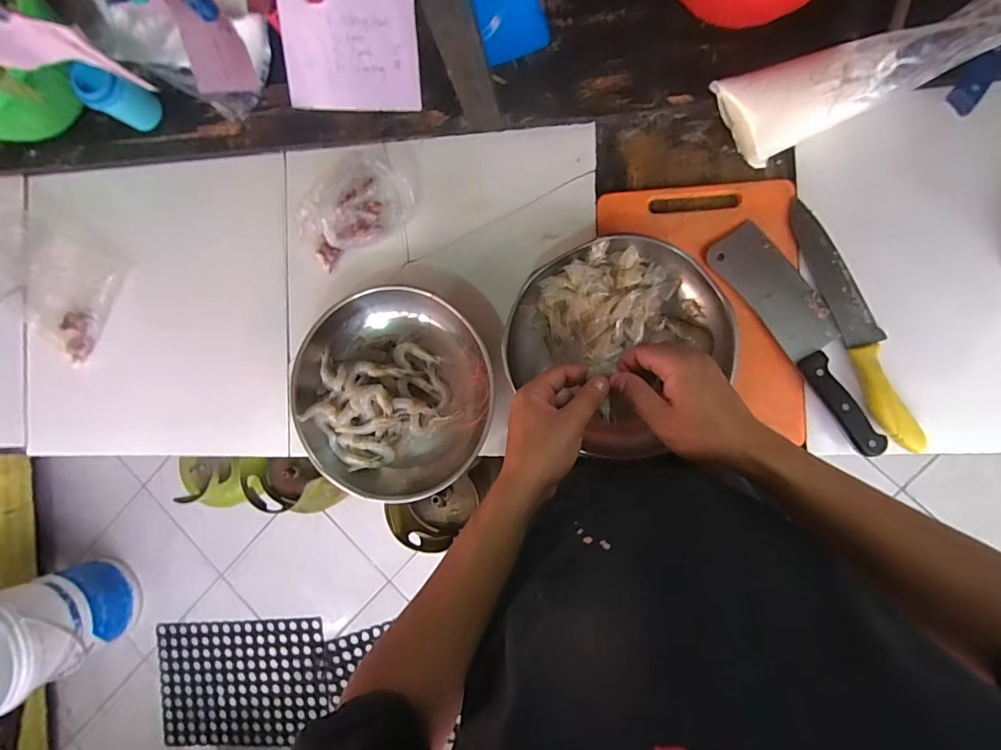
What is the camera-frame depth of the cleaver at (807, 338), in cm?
51.1
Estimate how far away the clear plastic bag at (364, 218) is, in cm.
56.7
